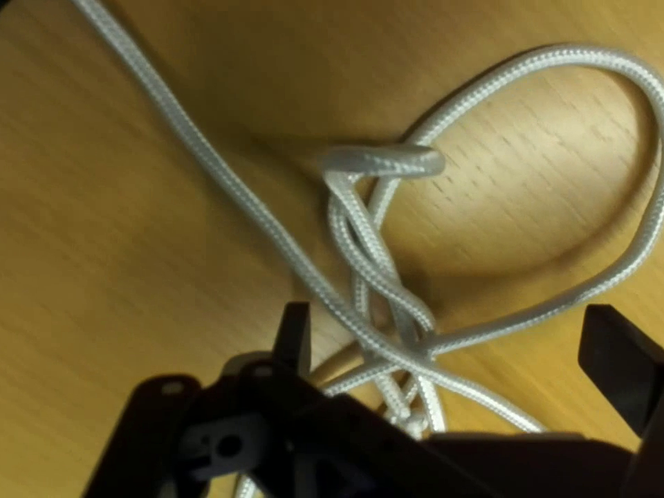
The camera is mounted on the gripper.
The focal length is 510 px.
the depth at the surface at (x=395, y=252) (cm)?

Roughly 18.5 centimeters from the viewpoint.

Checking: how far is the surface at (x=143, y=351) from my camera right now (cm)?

It's about 19.2 centimeters away.

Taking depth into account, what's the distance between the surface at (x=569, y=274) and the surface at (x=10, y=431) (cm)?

Best guess: 22.2 centimeters.

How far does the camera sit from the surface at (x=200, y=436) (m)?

Depth: 0.108 meters.

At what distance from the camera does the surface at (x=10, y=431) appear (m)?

Depth: 0.199 meters.

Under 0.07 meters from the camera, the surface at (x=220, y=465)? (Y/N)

N

